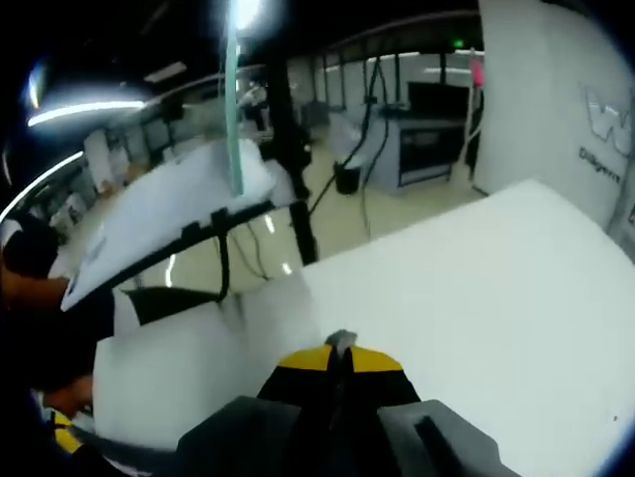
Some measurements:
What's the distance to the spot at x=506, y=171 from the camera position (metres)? roughly 1.51 m
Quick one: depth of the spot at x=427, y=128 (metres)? roughly 1.55 m
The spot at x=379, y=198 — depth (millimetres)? roughly 1977 mm
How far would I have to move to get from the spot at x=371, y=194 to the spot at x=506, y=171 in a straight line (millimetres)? roughly 1457 mm
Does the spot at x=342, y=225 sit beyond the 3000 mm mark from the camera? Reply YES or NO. NO
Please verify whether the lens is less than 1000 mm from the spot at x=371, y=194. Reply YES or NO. NO
